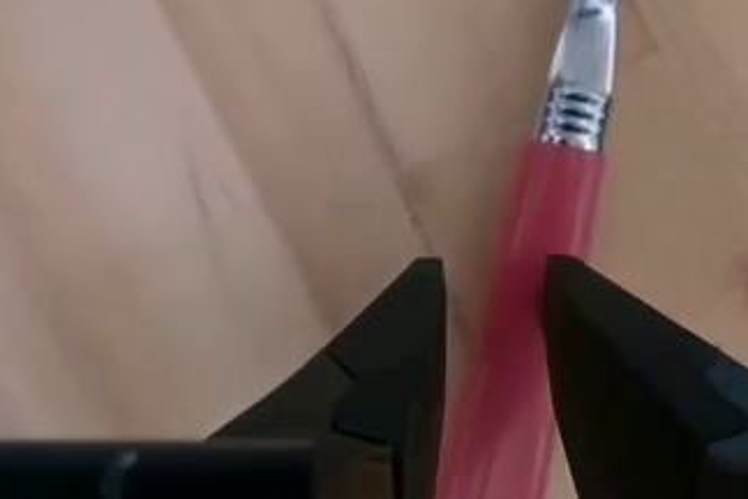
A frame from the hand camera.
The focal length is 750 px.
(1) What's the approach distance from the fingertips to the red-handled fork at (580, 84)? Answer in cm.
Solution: 1.4 cm
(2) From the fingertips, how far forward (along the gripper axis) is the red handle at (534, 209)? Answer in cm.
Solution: 0.6 cm
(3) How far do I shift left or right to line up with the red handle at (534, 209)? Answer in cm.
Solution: 0.5 cm right
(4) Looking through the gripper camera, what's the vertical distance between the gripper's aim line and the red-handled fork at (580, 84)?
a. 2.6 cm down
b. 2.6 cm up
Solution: b
